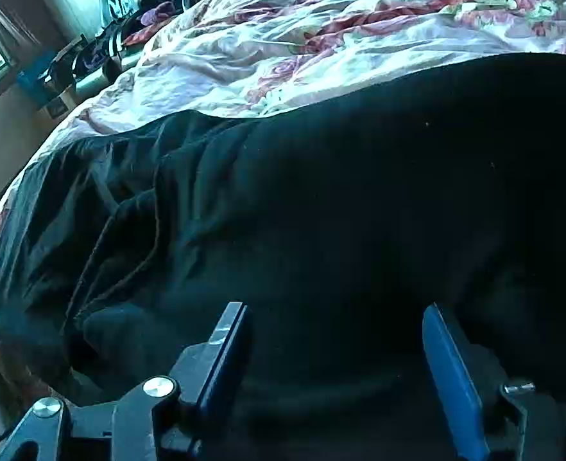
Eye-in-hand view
### Say whether the spot at (280, 366) is located less than 0.09 m from the camera that shot this.
a) Yes b) No
b

### Looking at this photo, what's the depth of the spot at (319, 451)?
a) 0.127 m b) 0.060 m c) 0.271 m
a

### What depth does the camera see the spot at (221, 245) at?
a) 0.175 m b) 0.048 m c) 0.334 m d) 0.092 m
a

### Camera distance of the spot at (307, 10)?
a) 1.836 m b) 0.500 m c) 0.959 m d) 0.261 m
b

